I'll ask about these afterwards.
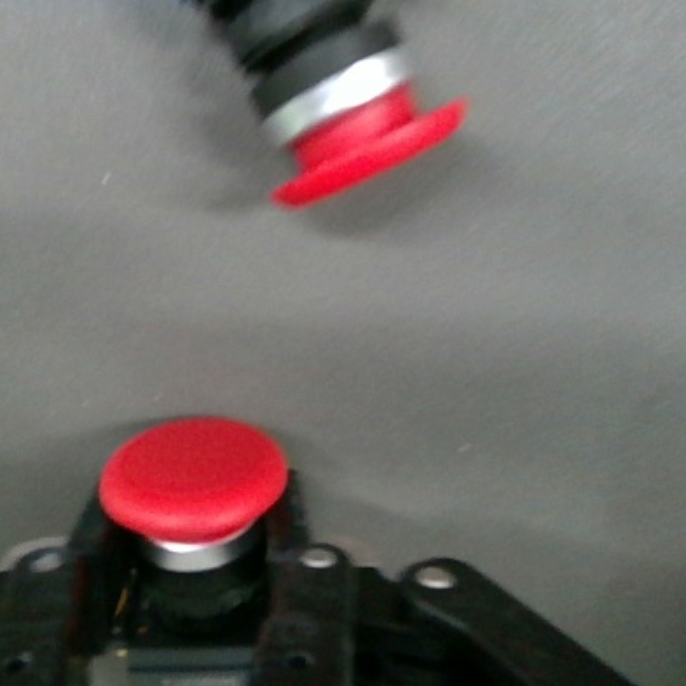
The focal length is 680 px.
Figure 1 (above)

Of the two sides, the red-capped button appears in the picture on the left.
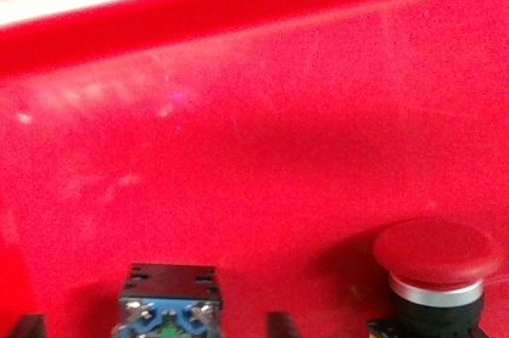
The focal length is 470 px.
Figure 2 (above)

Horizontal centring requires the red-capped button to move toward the left.
